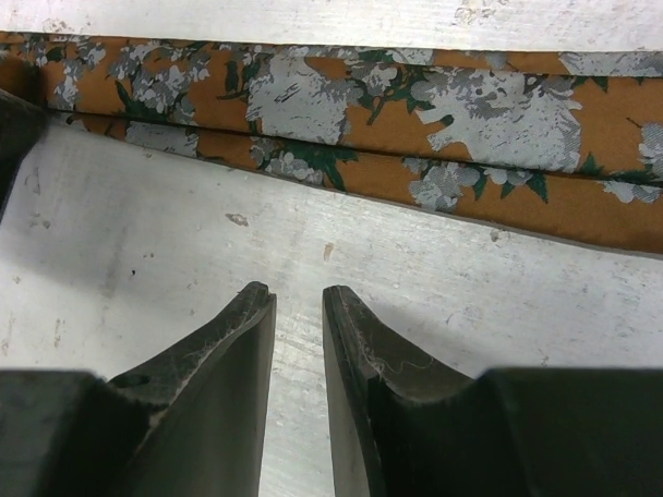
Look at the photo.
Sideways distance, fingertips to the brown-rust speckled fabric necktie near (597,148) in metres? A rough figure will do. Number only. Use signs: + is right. 0.09
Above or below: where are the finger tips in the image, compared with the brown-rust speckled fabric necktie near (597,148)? below
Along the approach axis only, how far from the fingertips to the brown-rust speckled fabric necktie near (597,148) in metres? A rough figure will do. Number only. 0.03
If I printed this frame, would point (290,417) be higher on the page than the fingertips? no
